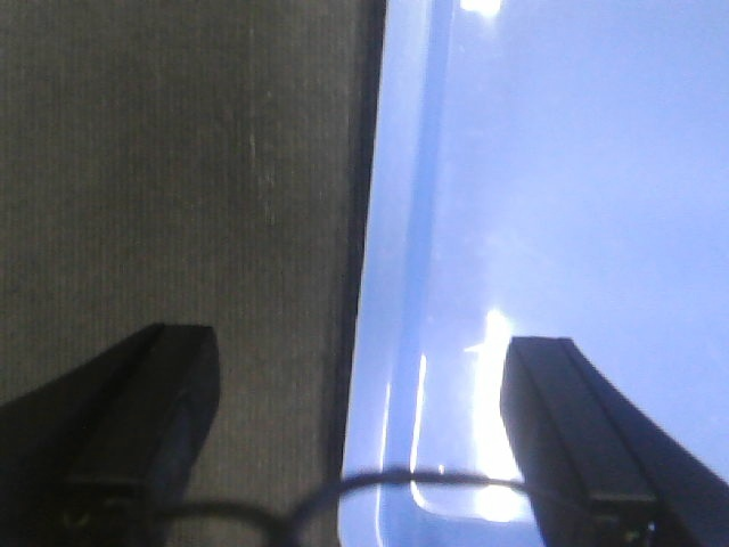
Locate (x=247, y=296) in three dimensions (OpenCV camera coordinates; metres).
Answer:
(-0.041, 0.019, 0.220)

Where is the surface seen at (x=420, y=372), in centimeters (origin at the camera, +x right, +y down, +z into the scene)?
(2.6, 4.6, 21.0)

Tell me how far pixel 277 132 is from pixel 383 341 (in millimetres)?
91

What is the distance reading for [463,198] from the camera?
209 mm

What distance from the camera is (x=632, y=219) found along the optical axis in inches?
8.07

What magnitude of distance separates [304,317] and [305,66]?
0.326ft

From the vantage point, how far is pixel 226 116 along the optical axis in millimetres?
217

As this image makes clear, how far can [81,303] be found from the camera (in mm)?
221

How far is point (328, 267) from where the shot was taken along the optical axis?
223 millimetres

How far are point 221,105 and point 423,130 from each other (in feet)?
0.263

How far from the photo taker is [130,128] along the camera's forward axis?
8.59 inches

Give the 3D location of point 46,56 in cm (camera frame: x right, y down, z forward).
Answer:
(-11.8, -7.4, 21.9)

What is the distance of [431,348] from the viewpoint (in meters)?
0.212

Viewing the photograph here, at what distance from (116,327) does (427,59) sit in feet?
0.505

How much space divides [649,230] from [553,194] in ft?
0.122

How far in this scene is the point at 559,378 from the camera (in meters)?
0.093

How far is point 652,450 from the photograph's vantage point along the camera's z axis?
0.253ft

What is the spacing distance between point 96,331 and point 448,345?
0.449 feet
